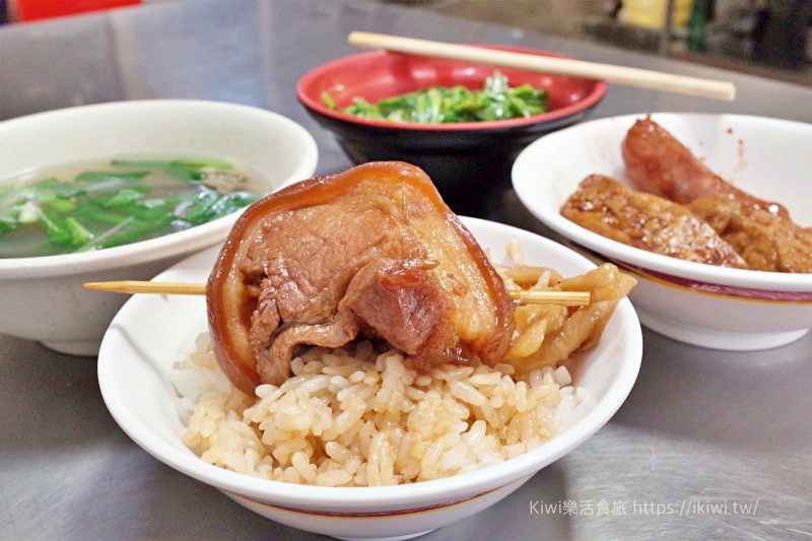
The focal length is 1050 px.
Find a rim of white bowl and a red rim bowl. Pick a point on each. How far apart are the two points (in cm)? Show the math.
Rim of white bowl: pixel (387, 493), depth ≈ 21.1 cm
Red rim bowl: pixel (436, 71), depth ≈ 44.2 cm
Difference in the image plane ≈ 13.0 cm
Depth difference = 44.2 − 21.1 = 23.1 cm
Distance = √(difference in the image plane² + depth difference²) = √(13.0² + 23.1²) = 26.5 cm
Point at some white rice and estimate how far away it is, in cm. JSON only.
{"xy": [370, 416], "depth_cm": 24.3}
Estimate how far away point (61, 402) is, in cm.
29.5
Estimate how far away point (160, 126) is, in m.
0.370
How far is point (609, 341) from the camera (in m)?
0.255
